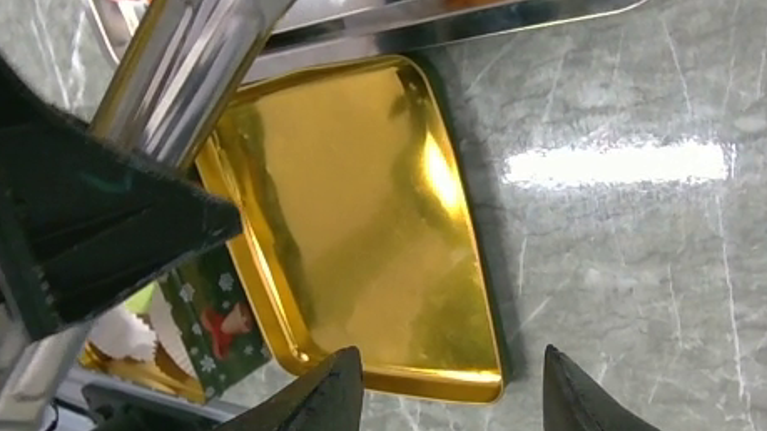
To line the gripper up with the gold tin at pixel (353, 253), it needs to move six centimetres left.
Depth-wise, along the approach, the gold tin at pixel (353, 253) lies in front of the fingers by sixteen centimetres.
